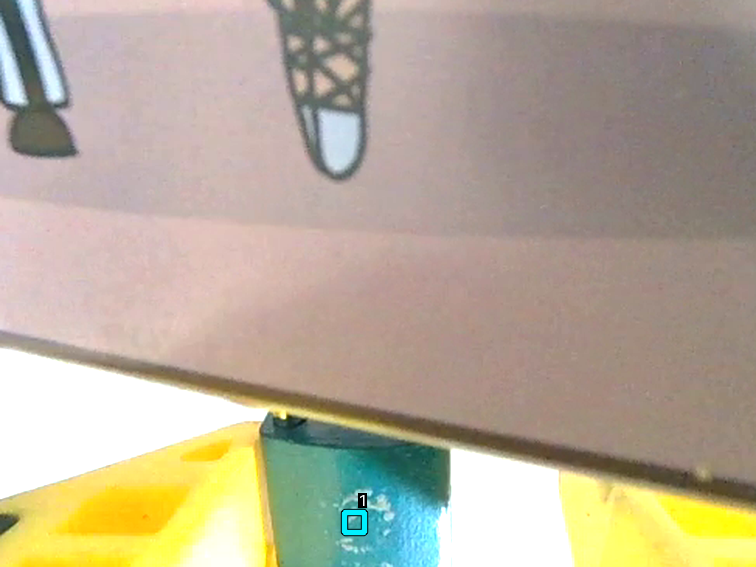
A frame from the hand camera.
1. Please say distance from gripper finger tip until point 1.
The straight-line distance between the gripper tips and point 1 is 0.7 inches.
